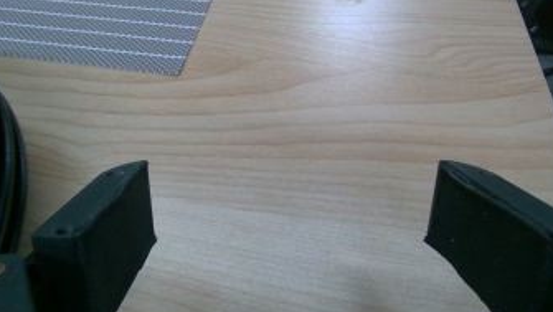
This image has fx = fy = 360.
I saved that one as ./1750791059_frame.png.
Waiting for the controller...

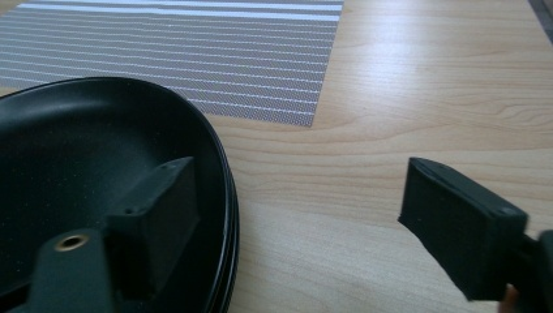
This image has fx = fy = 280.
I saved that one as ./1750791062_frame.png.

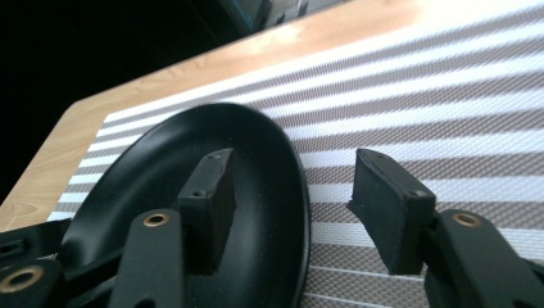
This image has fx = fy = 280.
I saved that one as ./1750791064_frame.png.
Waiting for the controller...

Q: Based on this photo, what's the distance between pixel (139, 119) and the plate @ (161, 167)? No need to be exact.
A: 5 inches
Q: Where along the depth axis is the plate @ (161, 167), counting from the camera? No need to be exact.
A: Close to 9 inches.
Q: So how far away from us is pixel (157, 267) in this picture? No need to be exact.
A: The camera is 2 inches from pixel (157, 267).
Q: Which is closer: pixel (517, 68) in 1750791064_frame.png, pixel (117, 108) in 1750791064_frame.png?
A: That would be pixel (517, 68) in 1750791064_frame.png.
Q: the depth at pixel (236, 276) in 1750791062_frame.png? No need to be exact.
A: That's 6 inches.
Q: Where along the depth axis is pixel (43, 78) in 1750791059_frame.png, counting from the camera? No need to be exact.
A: That's 7 inches.
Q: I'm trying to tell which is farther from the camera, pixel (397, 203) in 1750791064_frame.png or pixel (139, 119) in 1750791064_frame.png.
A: Pixel (139, 119) in 1750791064_frame.png is more distant.
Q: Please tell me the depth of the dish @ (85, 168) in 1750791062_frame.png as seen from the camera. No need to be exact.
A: It's about 7 inches away.
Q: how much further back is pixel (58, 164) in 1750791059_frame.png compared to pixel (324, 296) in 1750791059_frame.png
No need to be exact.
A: 1 inch farther.
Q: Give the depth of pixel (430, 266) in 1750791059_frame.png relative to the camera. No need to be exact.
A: Its depth is about 5 inches.
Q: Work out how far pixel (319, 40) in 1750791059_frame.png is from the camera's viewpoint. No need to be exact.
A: Estimated at 8 inches.
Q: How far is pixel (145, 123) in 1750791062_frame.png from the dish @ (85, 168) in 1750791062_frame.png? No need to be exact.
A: 2 inches
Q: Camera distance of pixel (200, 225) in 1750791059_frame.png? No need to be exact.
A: I'd estimate 5 inches.
